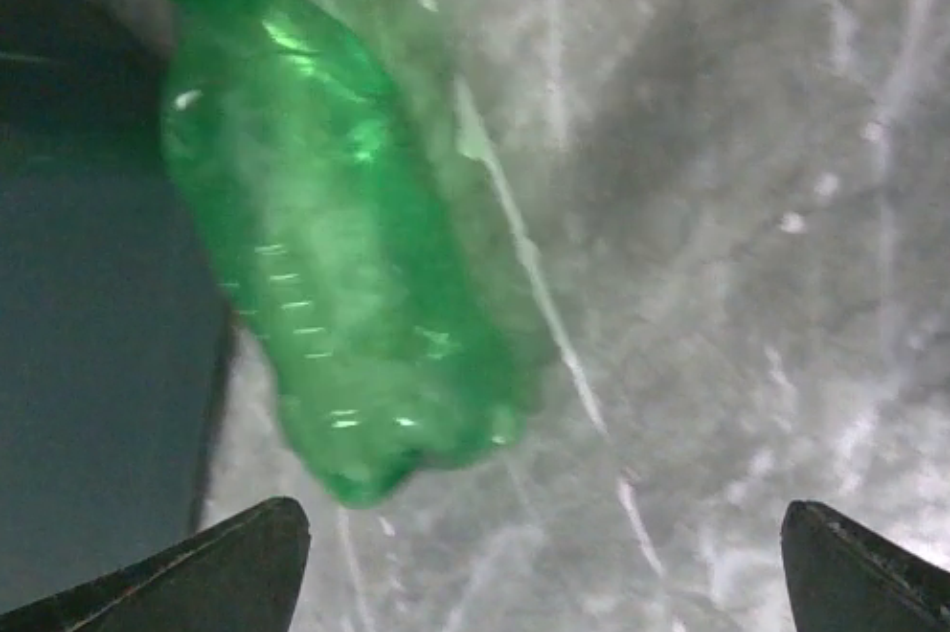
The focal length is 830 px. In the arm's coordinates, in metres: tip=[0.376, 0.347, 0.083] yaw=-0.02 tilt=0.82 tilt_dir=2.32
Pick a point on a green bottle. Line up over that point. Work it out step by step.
Green bottle: pixel (299, 169)
Where the gripper would land: (723, 421)
Gap right in the image ≈ -0.093 m
Gap up in the image ≈ 0.058 m
Image right, in the arm's axes = (cos(yaw), sin(yaw)) = (cos(-0.02), sin(-0.02)) = (1.000, -0.020)
Image up, in the arm's axes = (-sin(yaw), cos(yaw)) = (0.020, 1.000)
Move = gap right · image right + gap up · image up = -0.093 · (1.000, -0.020) + 0.058 · (0.020, 1.000) = (-0.092, 0.060) m
New position = tip + move = (0.376, 0.347) + (-0.092, 0.060) = (0.284, 0.407) m
Distance to move = √((-0.092)² + 0.060²) = 0.110 m
Lined up before the move (within 0.02 m)? 0.110 ≥ 0.02, so no
